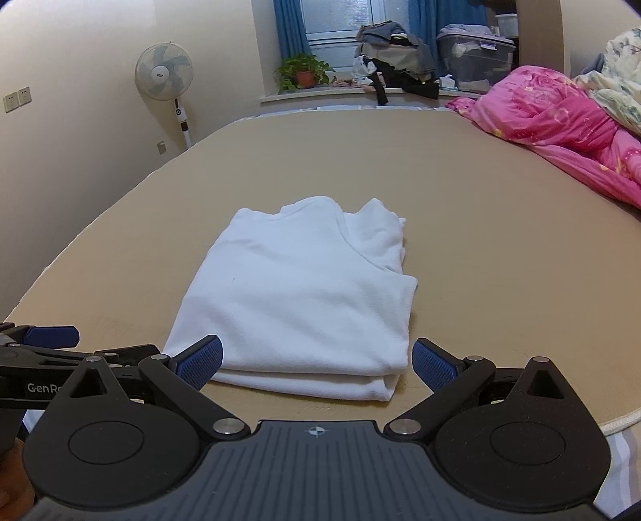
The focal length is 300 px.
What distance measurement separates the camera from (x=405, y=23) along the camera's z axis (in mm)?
2031

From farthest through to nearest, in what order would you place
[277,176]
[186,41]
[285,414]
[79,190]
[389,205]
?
[186,41], [79,190], [277,176], [389,205], [285,414]

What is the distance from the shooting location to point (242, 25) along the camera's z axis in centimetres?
164.6

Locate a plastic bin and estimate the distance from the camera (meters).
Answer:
(477, 60), 1.627 meters

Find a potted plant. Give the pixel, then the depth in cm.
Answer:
[304, 74], 219.1 cm

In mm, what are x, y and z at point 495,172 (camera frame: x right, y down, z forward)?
(473, -257, 667)

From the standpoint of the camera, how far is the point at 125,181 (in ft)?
5.74

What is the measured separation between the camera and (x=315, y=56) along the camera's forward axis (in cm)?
213.0

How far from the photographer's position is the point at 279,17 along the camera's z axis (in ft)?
6.68

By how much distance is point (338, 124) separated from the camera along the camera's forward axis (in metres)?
1.15

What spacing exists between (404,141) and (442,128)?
1.023 feet

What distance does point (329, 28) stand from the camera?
216.5cm

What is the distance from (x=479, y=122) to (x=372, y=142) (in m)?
0.58

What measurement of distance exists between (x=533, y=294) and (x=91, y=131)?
7.245 ft

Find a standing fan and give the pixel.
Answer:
[166,80]

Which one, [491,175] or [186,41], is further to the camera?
[186,41]

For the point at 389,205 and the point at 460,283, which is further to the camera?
the point at 389,205

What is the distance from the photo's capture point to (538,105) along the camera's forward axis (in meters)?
0.75

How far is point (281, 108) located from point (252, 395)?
2.29 meters

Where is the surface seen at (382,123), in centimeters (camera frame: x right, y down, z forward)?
(26.9, -60.2, 111.9)
